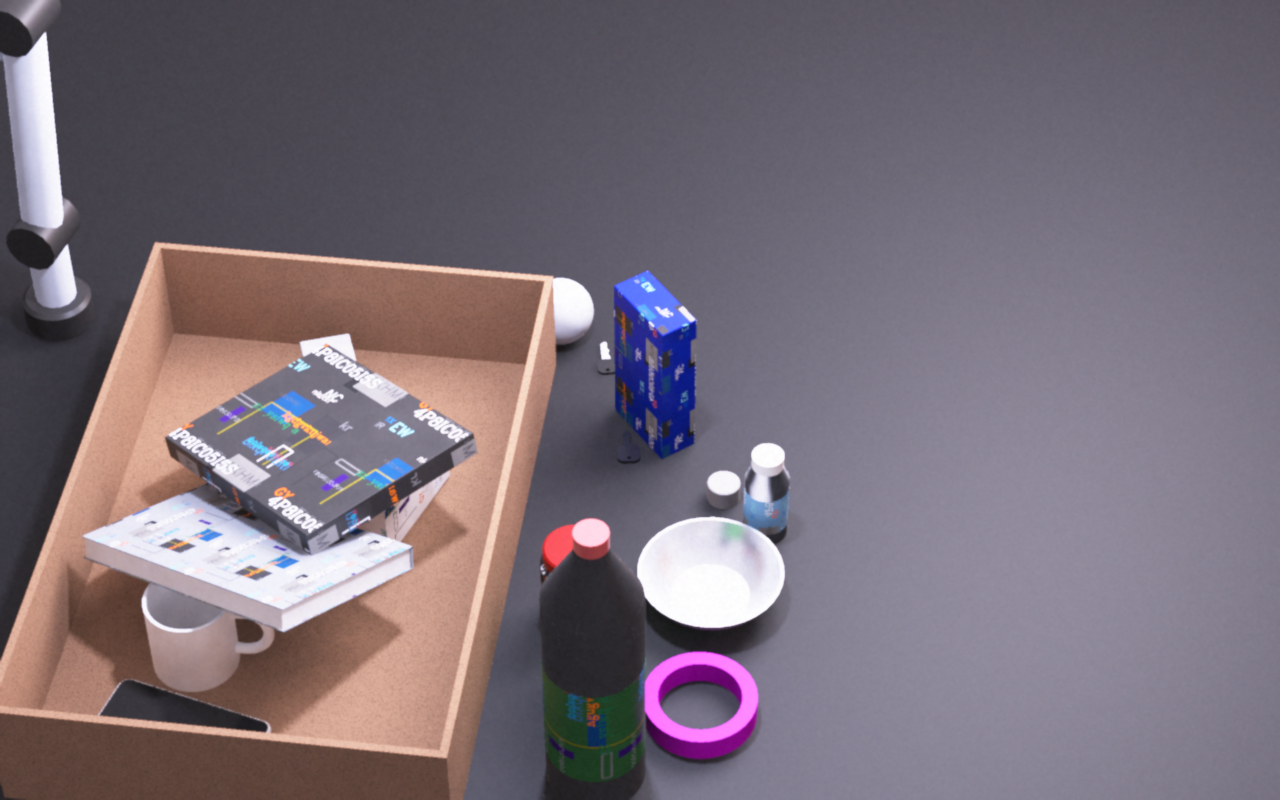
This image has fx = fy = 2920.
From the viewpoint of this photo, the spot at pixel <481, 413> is 2.89 m away.
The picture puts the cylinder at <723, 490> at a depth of 2.79 m.
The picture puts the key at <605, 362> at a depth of 2.94 m.
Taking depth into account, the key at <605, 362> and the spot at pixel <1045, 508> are 0.47 m apart.
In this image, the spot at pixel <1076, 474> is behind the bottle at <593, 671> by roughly 0.42 m.
